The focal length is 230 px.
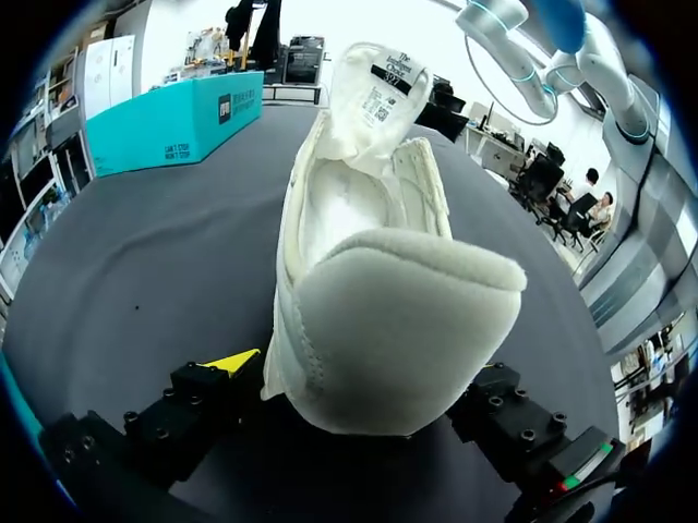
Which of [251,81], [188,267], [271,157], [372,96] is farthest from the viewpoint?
[251,81]

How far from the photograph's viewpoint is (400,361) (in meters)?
0.05

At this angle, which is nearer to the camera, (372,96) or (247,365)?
(247,365)

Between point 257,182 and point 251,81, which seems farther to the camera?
point 251,81

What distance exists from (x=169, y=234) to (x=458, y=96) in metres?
3.54

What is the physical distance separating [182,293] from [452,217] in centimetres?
31.2

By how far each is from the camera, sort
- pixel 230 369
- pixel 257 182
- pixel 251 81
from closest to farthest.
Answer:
pixel 230 369 < pixel 257 182 < pixel 251 81

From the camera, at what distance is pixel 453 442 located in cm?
10.4

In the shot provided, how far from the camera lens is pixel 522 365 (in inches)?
5.82

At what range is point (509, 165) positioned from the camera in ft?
8.36

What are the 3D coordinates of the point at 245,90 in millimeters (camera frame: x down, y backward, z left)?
(-389, -360, 222)

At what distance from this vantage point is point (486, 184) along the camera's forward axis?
1.445 feet

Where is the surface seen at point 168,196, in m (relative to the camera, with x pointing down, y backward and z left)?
(-0.087, -0.212, 0.221)

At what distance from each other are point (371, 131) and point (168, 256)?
19.4 centimetres

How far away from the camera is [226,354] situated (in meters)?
0.12

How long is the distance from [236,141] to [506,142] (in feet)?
10.78

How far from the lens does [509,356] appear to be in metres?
0.15

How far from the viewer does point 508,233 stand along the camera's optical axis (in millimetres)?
297

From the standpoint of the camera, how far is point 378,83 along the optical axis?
4.63 inches

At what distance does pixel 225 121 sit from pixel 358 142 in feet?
1.12

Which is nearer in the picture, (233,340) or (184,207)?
(233,340)

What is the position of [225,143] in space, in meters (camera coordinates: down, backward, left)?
(-0.232, -0.342, 0.228)

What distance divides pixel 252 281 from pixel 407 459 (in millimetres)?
158
